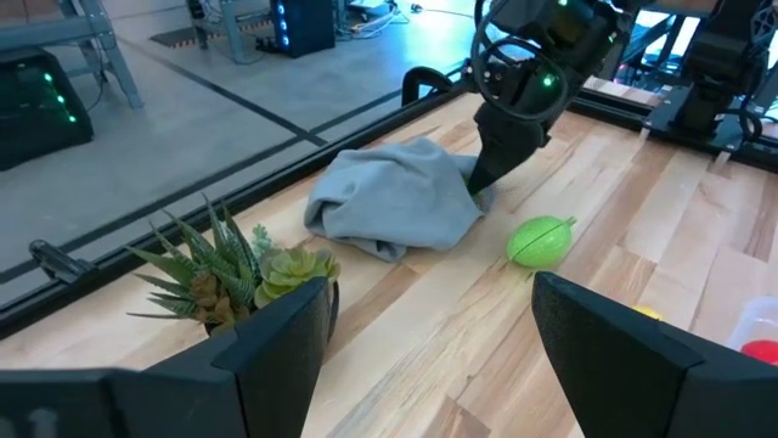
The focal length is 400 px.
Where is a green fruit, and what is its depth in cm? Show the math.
Pixel: (541, 239)
Edge pixels: (510, 240), (570, 244)
Apparent span = √((570 − 510)² + (244 − 240)²) = 60 px
Real span ≈ 5.8 cm
Depth = focal length × real span ÷ apparent span = 400 × 5.8 ÷ 60 = 38.7 cm
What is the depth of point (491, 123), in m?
0.358
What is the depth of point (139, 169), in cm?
211.5
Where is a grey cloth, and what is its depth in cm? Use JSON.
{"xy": [390, 201], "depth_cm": 41.3}
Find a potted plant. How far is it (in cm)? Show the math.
Pixel: (234, 274)
Edge pixels: (159, 268), (337, 264)
Apparent span = √((337 − 159)² + (268 − 264)²) = 178 px
Real span ≈ 12.7 cm
Depth = focal length × real span ÷ apparent span = 400 × 12.7 ÷ 178 = 28.5 cm
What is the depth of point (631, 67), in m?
2.371
